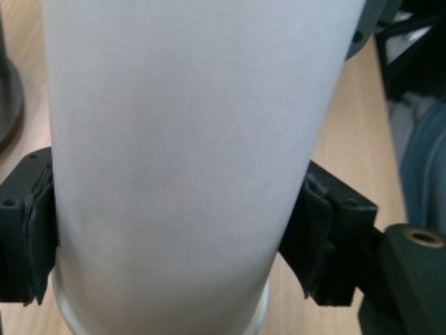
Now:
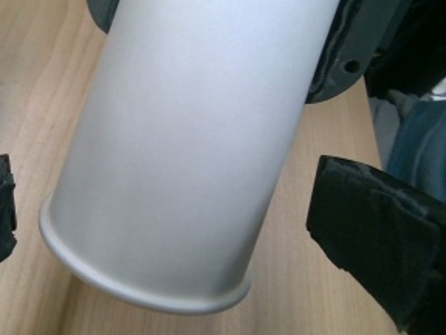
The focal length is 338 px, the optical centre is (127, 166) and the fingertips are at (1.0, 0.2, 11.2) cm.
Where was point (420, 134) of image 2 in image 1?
[433, 134]
